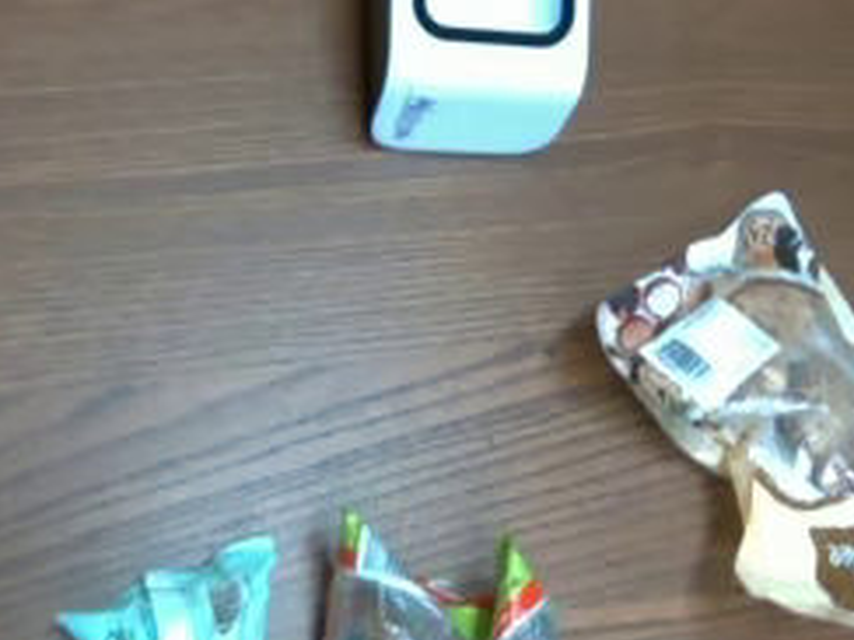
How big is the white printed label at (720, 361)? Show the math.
Physical span ≈ 3.8 cm
Edges: (681, 322), (743, 384)
Apparent span = √((743 − 681)² + (384 − 322)²) = 88 px
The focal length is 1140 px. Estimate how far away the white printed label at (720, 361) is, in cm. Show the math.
Depth = focal length × physical span ÷ apparent span = 1140 × 3.8 ÷ 88 = 49.2 cm
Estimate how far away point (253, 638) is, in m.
0.428
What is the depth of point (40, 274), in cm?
47.8
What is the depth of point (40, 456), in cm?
45.8
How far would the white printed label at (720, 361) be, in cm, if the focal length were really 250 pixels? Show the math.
Depth = focal length × physical span ÷ apparent span = 250 × 3.8 ÷ 88 = 10.8 cm
